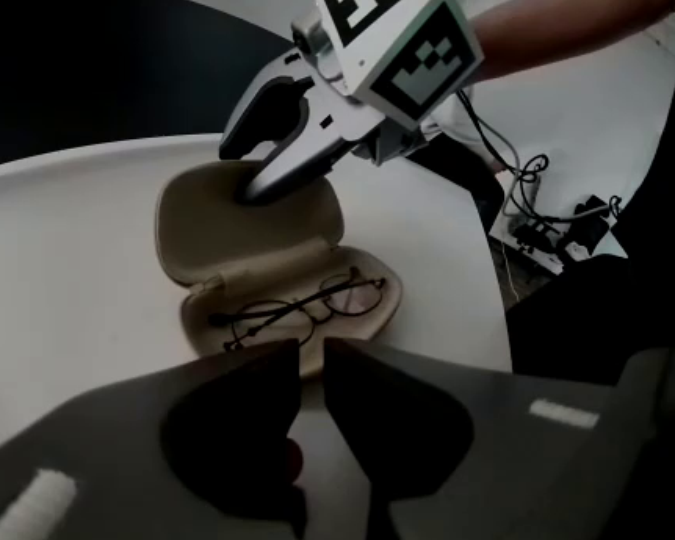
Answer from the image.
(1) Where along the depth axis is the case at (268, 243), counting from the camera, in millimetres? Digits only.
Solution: 164
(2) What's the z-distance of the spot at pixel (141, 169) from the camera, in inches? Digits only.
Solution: 9.6
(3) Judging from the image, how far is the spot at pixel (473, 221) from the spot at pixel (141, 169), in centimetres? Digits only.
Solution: 68.5
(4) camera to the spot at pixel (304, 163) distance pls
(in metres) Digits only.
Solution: 0.137
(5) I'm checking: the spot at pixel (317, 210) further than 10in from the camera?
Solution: No.
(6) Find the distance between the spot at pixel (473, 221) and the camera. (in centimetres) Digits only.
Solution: 54.6
